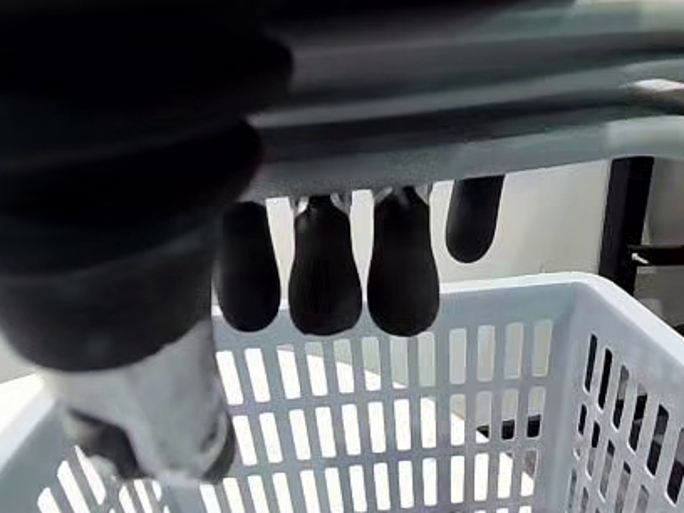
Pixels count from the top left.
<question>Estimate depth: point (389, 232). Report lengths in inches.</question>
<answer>5 in</answer>
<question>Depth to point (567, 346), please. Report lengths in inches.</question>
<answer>11 in</answer>
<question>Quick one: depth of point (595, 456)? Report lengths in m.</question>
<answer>0.26 m</answer>
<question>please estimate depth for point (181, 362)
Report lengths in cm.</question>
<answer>7 cm</answer>
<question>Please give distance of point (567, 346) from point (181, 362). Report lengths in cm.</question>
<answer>25 cm</answer>
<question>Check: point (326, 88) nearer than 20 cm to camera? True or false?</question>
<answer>true</answer>
